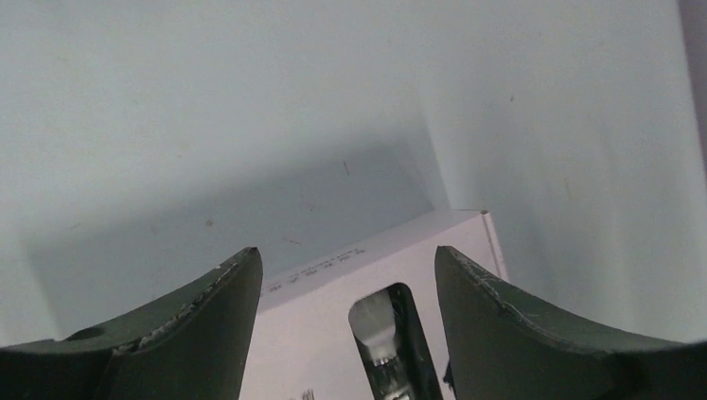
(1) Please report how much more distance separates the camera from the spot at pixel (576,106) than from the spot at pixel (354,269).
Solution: 15.8 cm.
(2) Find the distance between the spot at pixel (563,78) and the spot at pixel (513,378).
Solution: 38.7 cm.
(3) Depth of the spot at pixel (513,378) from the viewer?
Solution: 7.7 cm.
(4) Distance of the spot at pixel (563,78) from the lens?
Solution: 38.9 cm.
